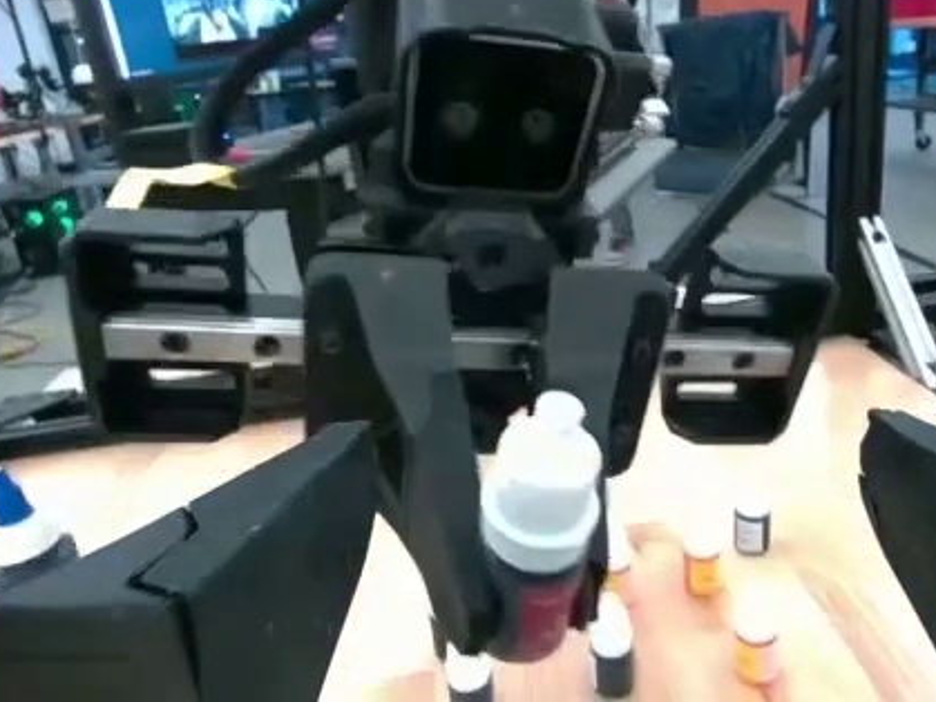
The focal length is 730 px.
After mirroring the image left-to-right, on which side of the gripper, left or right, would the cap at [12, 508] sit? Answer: right
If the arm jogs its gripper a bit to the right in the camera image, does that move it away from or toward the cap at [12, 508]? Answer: away from
